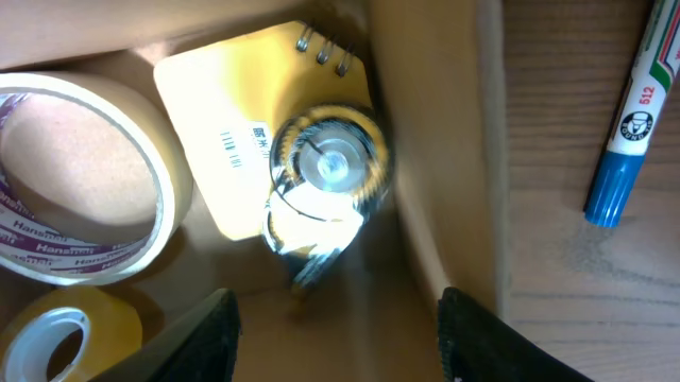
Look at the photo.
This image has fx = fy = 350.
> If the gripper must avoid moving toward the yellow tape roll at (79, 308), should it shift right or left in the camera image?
Right
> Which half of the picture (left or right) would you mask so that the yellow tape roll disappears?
Left
